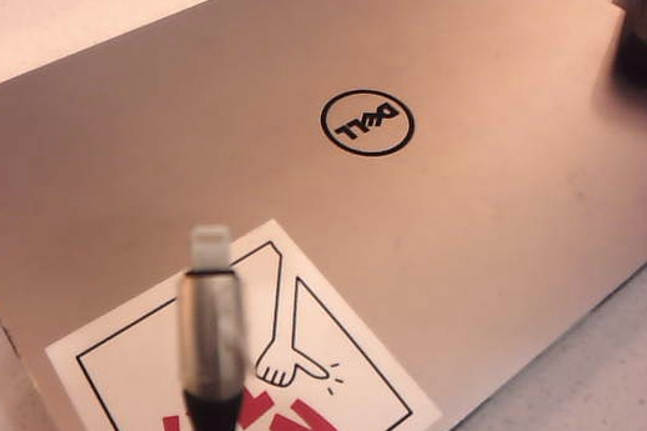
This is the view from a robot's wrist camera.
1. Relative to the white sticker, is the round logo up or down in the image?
Up.
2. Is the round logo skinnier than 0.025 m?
No.
